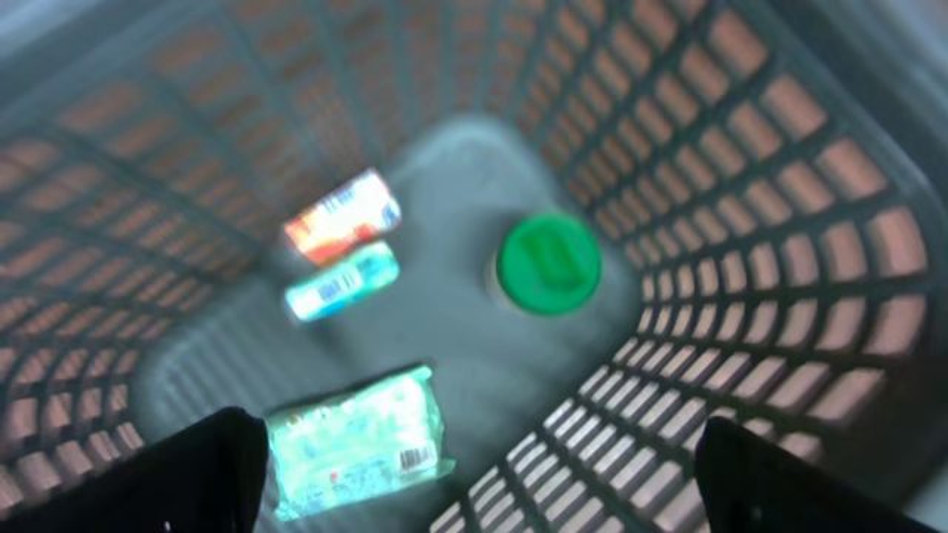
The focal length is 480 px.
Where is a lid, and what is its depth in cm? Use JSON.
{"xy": [551, 256], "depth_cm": 31.0}
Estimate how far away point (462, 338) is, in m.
0.380
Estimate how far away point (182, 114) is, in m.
0.202
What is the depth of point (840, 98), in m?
0.182
